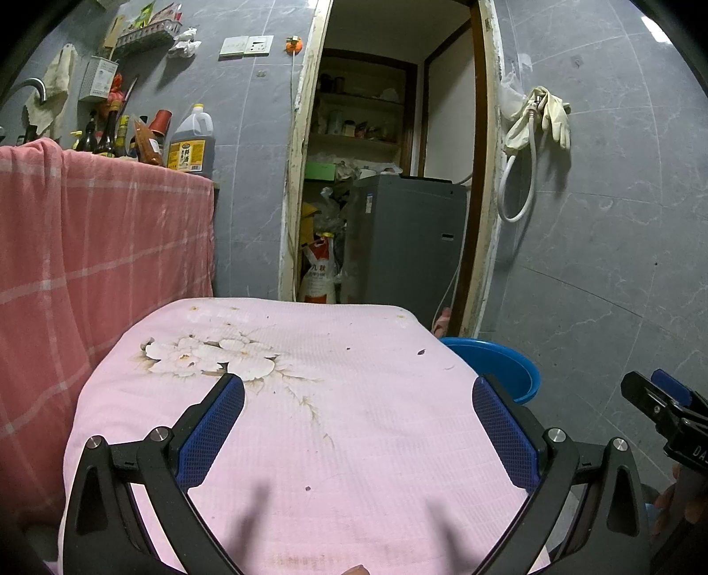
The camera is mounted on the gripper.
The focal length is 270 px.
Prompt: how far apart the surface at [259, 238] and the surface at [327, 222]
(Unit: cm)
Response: The surface at [327, 222] lies at a distance from the surface at [259, 238] of about 108.0 cm.

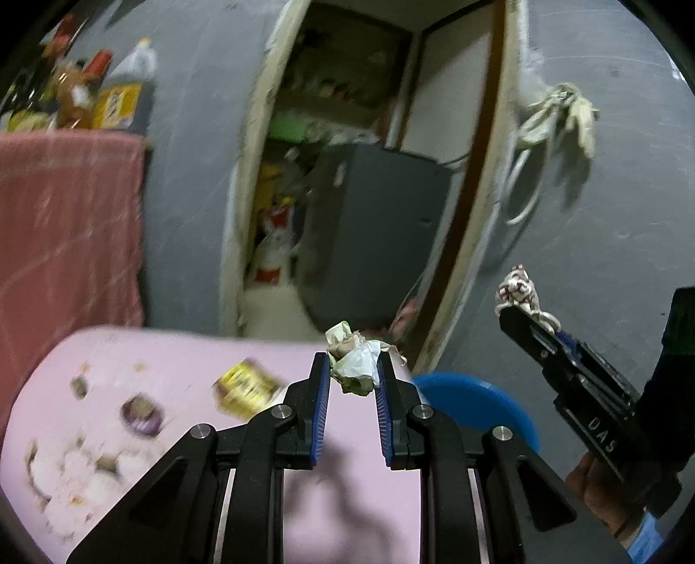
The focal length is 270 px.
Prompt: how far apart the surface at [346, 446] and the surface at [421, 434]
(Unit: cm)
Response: The surface at [421, 434] lies at a distance from the surface at [346, 446] of about 16.0 cm.

